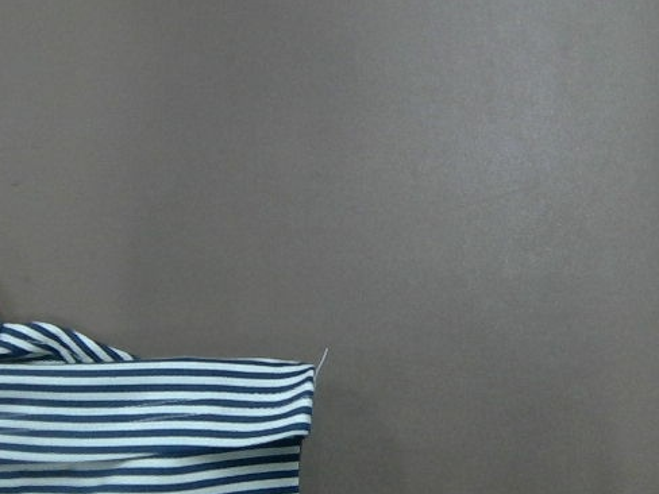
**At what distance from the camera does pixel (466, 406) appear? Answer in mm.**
270 mm

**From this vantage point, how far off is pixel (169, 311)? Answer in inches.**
11.6 in

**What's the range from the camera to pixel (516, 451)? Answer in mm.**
263 mm

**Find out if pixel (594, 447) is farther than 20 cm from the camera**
yes

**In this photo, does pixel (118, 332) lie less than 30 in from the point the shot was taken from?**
yes

